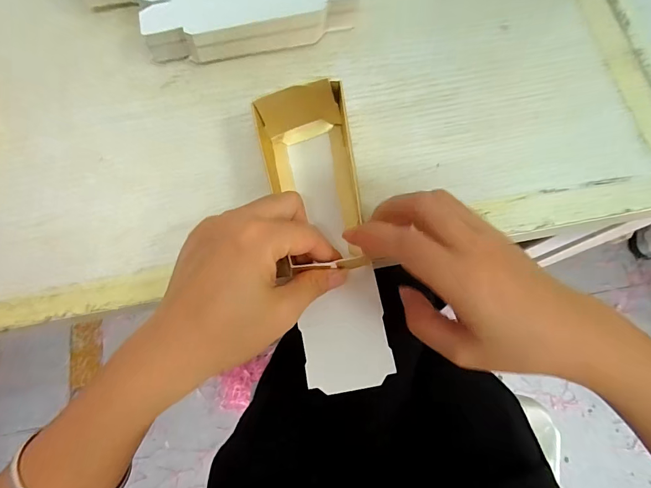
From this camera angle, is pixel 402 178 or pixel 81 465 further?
pixel 402 178

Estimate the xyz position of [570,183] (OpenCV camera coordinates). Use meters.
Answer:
(0.168, -0.041, 0.265)

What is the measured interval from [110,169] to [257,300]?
16.1 centimetres

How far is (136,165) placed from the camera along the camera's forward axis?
0.270m

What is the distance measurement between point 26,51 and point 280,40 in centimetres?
20.5

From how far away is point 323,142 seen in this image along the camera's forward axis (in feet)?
0.879

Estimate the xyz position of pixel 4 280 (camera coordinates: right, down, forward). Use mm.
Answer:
(-205, 23, 247)

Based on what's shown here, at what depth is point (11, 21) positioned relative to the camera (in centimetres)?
31.6

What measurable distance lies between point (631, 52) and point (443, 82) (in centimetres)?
14.8

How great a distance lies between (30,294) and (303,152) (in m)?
0.197

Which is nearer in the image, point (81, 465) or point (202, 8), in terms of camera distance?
point (81, 465)

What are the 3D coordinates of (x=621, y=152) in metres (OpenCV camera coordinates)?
(0.208, -0.064, 0.272)

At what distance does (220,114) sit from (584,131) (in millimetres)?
262

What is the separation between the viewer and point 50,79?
0.970ft

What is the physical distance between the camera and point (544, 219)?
254mm

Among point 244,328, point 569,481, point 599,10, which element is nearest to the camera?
point 244,328

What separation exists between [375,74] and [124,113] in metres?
0.187

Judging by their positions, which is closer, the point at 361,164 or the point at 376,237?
the point at 376,237

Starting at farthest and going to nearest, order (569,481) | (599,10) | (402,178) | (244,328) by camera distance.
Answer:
(569,481)
(599,10)
(402,178)
(244,328)

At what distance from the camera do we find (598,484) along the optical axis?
842mm

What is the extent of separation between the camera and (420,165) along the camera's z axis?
0.268m

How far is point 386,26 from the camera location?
0.985 feet

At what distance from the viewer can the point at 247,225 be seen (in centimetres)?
18.8
